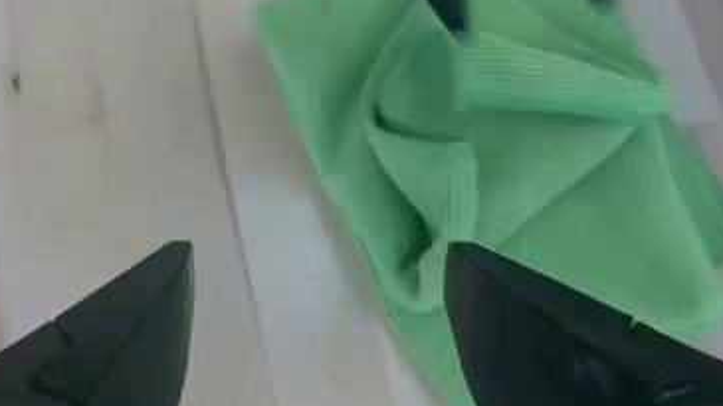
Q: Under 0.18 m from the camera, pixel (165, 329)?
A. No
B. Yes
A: B. Yes
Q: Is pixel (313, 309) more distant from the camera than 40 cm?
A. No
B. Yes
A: A. No
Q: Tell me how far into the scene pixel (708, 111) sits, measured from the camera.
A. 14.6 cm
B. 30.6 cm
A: B. 30.6 cm
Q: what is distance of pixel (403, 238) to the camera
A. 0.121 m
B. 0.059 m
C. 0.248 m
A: C. 0.248 m
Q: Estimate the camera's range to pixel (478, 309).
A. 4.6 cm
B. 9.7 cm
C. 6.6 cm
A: B. 9.7 cm
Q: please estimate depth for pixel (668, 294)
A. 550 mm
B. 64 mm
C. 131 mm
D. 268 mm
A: D. 268 mm
